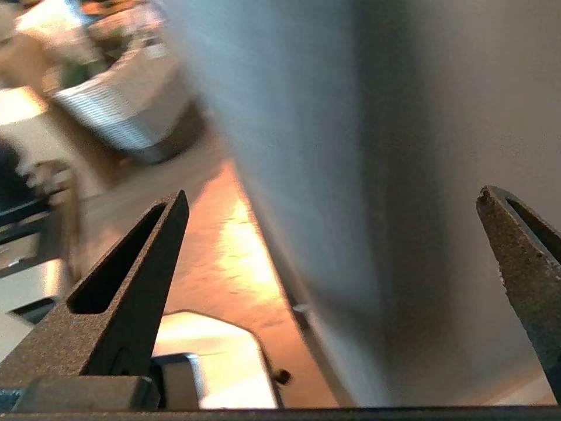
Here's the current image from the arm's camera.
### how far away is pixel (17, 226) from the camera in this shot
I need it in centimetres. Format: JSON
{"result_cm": 50.5}

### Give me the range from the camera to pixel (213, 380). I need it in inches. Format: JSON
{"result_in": 21.6}

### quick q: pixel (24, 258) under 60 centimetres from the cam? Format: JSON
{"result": true}

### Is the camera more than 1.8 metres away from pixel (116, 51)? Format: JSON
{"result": false}

